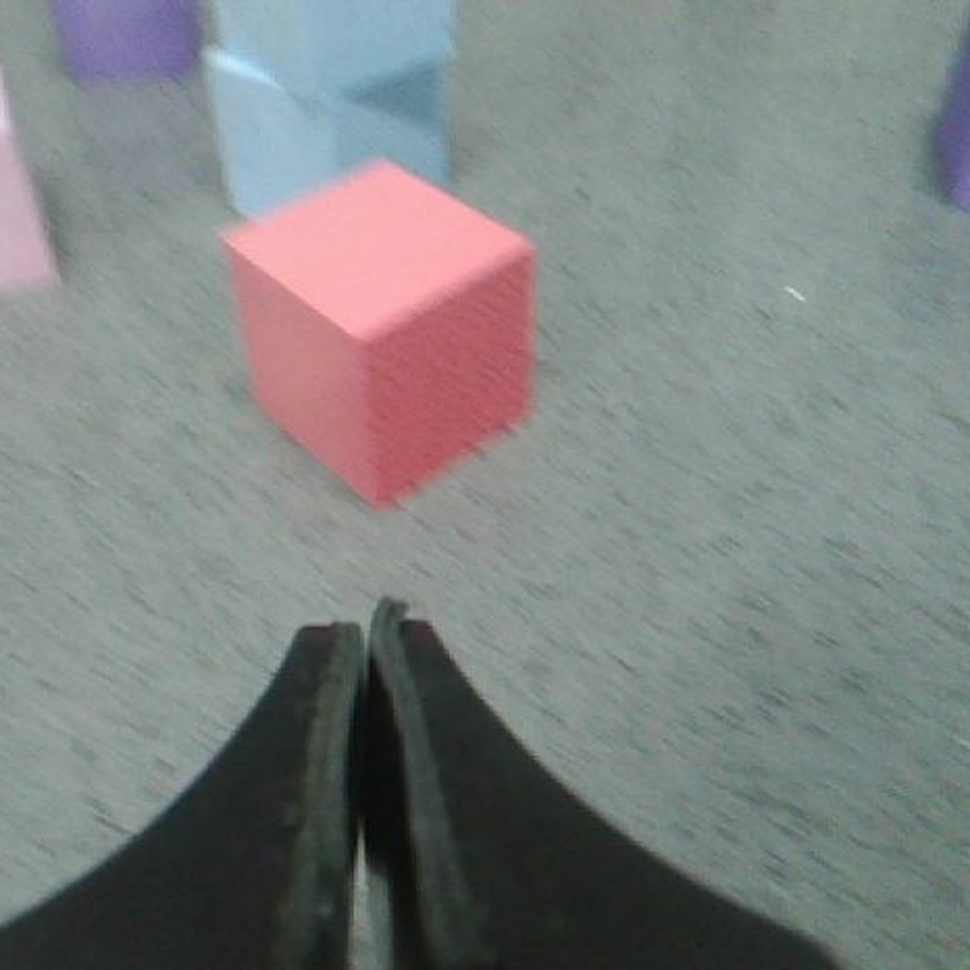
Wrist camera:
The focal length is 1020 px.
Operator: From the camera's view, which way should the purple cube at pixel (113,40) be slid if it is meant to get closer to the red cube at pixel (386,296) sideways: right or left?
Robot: Right
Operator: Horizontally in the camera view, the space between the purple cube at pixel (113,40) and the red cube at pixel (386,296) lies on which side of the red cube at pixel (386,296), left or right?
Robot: Left
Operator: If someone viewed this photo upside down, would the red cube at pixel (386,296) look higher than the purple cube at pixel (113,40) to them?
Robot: Yes
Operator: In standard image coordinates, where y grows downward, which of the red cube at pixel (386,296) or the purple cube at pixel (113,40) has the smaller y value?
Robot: The purple cube
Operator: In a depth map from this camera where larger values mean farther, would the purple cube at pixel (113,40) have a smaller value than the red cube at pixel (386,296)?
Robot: No
